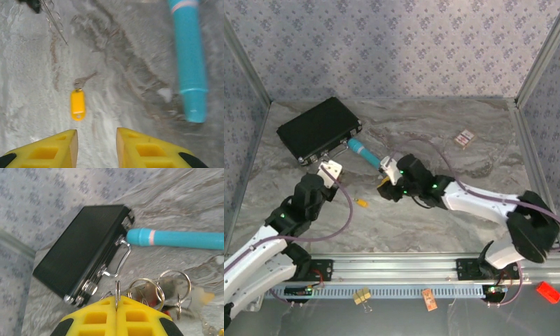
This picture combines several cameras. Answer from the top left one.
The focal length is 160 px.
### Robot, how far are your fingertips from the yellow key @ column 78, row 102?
about 0.15 metres

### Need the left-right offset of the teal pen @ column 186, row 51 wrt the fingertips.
right by 0.12 metres

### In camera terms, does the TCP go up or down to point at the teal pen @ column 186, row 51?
up

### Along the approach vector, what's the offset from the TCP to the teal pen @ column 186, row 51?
about 0.14 metres

